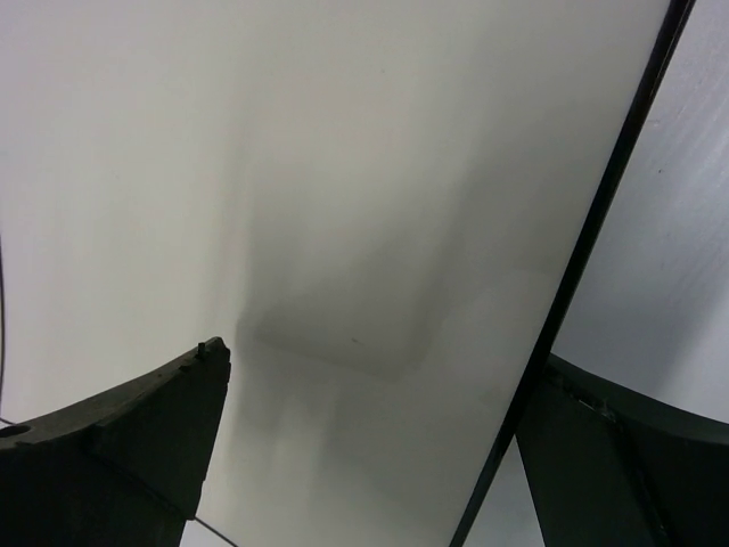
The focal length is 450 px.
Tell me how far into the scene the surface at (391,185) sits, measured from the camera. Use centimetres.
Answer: 12.9
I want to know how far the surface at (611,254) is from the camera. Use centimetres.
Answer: 12.7
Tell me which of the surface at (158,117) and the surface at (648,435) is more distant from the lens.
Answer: surface at (158,117)
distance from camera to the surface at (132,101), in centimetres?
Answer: 15.1
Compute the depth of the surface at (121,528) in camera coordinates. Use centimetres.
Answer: 8.3
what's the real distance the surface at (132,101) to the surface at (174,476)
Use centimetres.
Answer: 12.1
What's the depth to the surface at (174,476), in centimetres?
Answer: 10.6
